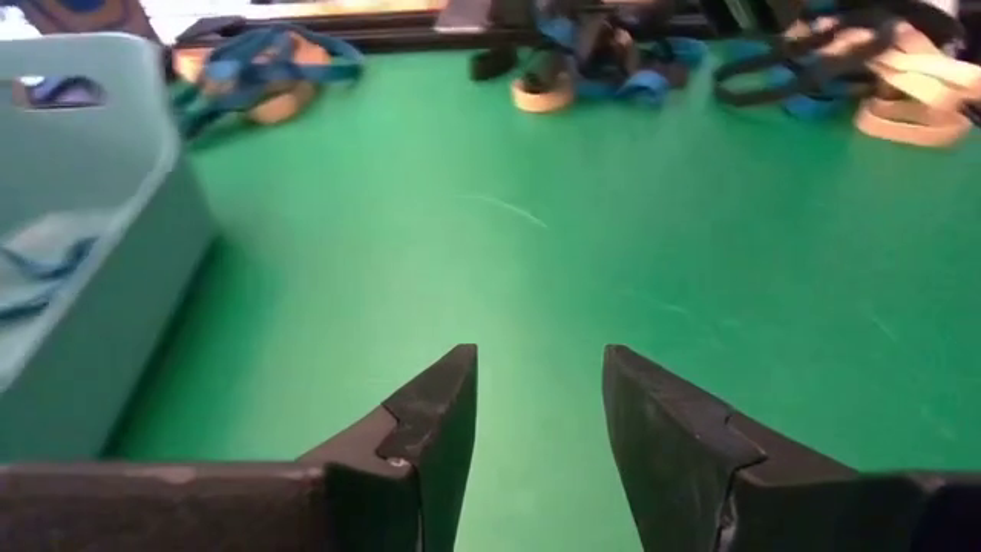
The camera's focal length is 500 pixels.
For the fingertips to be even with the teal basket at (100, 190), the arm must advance 9 in.
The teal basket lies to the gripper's left.
